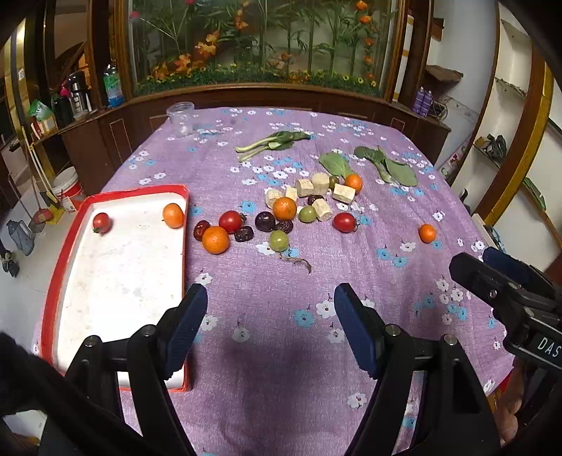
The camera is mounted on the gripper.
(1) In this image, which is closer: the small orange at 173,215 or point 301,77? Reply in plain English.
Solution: Should be the small orange at 173,215.
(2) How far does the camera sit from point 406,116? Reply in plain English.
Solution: About 1162 mm.
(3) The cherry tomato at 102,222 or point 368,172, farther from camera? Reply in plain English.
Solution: Point 368,172, it's more distant.
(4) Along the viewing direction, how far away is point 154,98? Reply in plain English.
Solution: Maybe 1056 mm.
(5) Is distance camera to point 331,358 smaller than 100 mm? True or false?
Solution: False.
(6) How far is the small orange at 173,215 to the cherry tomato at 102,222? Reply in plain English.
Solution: Around 124 mm, point to point.
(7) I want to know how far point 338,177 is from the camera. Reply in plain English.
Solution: Point 338,177 sits about 409 mm away.
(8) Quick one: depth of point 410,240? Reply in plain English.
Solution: Depth: 310 mm.
